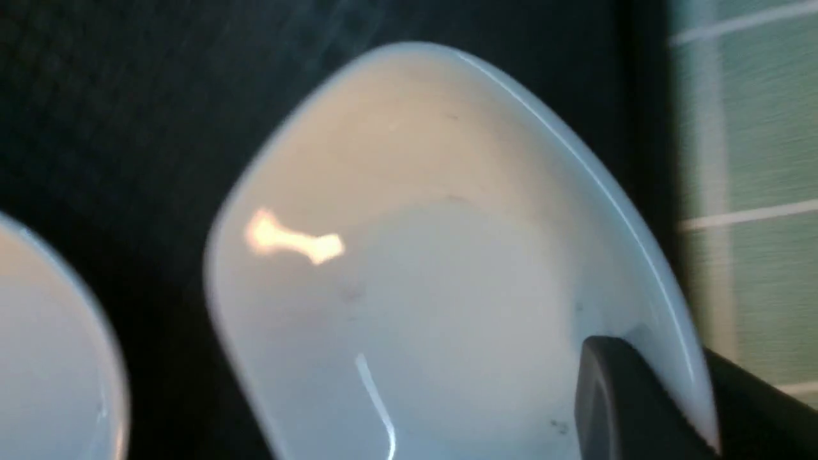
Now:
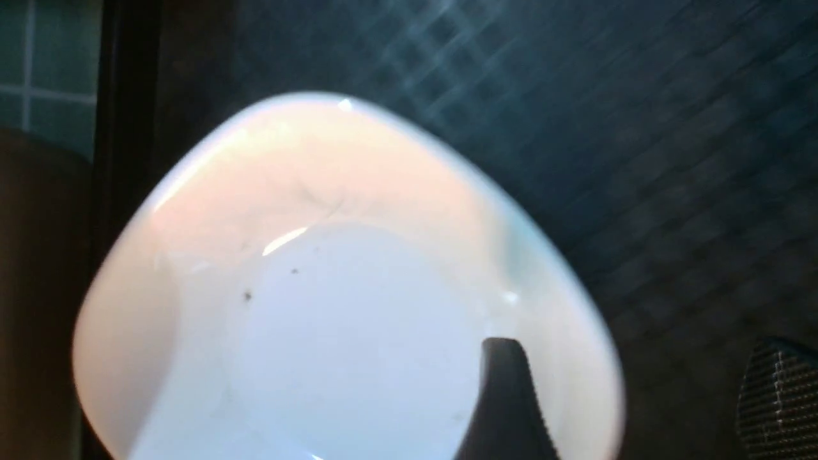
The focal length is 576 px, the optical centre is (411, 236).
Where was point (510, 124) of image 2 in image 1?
[59, 162]
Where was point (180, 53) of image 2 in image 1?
out of view
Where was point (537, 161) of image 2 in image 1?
[84, 184]
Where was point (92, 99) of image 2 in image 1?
out of view
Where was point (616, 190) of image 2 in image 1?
[139, 185]
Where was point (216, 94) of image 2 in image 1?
out of view
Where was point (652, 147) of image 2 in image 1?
[149, 145]
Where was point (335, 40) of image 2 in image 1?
out of view
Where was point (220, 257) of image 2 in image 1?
out of view
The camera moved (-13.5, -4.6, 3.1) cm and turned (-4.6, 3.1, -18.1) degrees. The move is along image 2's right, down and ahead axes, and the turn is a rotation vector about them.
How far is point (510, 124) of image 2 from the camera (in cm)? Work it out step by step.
In image 1: (59, 162)
Lens distortion: small
With the camera's turn undone = (59, 162) rotated by (4.6, -3.1, 18.1) degrees = (58, -6)
Disparity in x = 58 - 510 = -452 px
Pixels from centre = 58 - 411 = -353 px
Depth = (focal length × move right - pixels from centre × move ahead) / disparity = (576 × (-13.5) - (-353) × 3.1) / (-452) = (-7776 - (-1094.3)) / (-452) = -6681.7 / (-452) = 14.8 cm
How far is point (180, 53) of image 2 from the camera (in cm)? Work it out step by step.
In image 1: out of view, so can't triangulate
Depth by eye ≈ 16.6 cm
